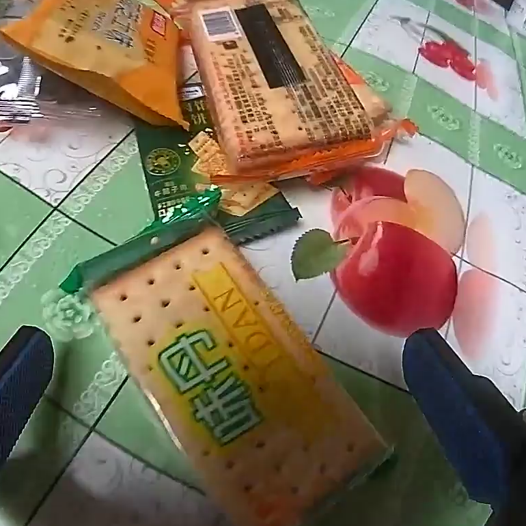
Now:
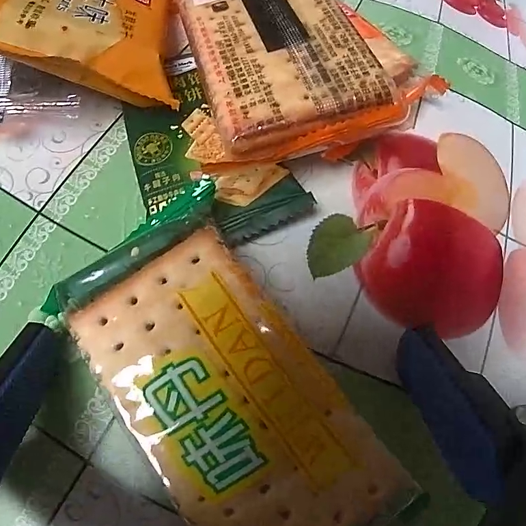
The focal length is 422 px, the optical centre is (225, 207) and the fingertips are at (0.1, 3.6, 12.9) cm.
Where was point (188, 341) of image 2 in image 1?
[198, 316]
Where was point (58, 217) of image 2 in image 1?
[73, 214]
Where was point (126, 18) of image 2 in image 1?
[147, 45]
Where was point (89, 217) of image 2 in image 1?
[102, 216]
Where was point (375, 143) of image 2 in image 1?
[351, 174]
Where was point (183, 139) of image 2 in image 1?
[189, 155]
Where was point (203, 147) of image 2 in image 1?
[207, 164]
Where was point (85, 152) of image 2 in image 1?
[99, 160]
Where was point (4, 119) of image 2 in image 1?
[29, 122]
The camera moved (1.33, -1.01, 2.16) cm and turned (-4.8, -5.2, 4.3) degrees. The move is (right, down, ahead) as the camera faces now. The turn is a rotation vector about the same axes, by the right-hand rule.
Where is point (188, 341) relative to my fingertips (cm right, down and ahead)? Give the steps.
In image 1: (198, 316)
Lens distortion: small
Corrected for the turn = (198, 316) rotated by (4.8, 5.2, -4.3) degrees = (243, 279)
Shift in y = 279 - 341 = -62 px
Pixels from centre = 279 - 207 = 72 px
Depth = (focal length · move down - pixels from centre · move ahead) / shift = (422 · (-1.01) - 72 · 2.16) / (-62) = (-426.22 - 155.52) / (-62) = -581.74 / (-62) = 9.4 cm
Right of the camera = (x - centre x) · depth / focal length = (188 - 225) · 9.4 / 422 = -0.8 cm
Down from the camera = (y - centre y) · depth / focal length = (341 - 207) · 9.4 / 422 = 3.0 cm
Offset = (right, down, depth) - fingertips = (-0.8, 3.0, 9.4) - (0.1, 3.6, 12.9) = (-0.9, -0.6, -3.5) cm
Would closing now pinch that exact spot? maybe
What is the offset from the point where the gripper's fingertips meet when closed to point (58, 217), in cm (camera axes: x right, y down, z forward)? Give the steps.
In image 1: (73, 214)
Lens distortion: small
Corrected for the turn = (73, 214) rotated by (4.8, 5.2, -4.3) degrees = (114, 189)
Shift in x = 114 - 58 = 56 px
Pixels from centre = 114 - 225 = -111 px
Depth = (focal length · move right - pixels from centre · move ahead) / shift = (422 · 1.33 - (-111) · 2.16) / 56 = (561.26 - (-239.76)) / 56 = 801.02 / 56 = 14.3 cm
Right of the camera ≈ -6.0 cm
Down from the camera ≈ 0.4 cm
Offset = (right, down, depth) - fingertips = (-6.0, 0.4, 14.3) - (0.1, 3.6, 12.9) = (-6.1, -3.2, 1.4) cm
Would closing now pinch that exact spot? no
